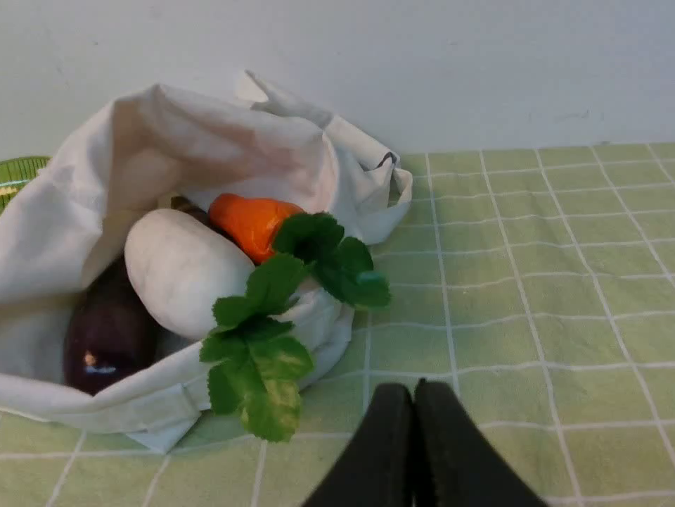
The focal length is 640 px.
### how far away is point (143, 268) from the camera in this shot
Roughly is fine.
Approx. 12 inches.

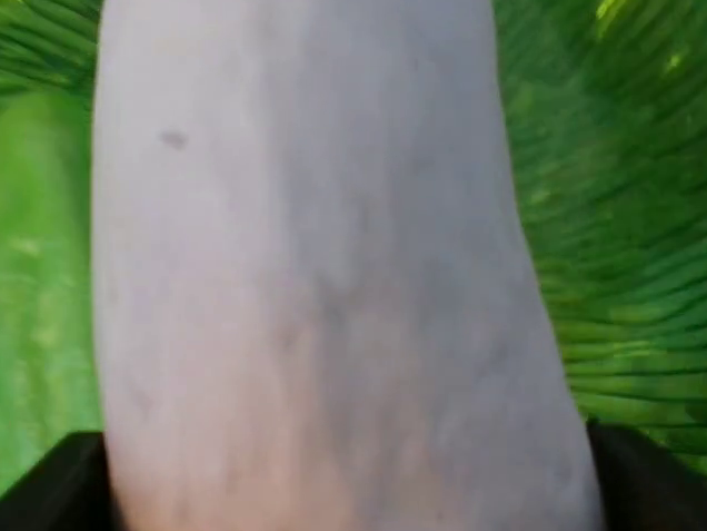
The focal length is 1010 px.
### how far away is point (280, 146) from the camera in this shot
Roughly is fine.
Approx. 4 inches.

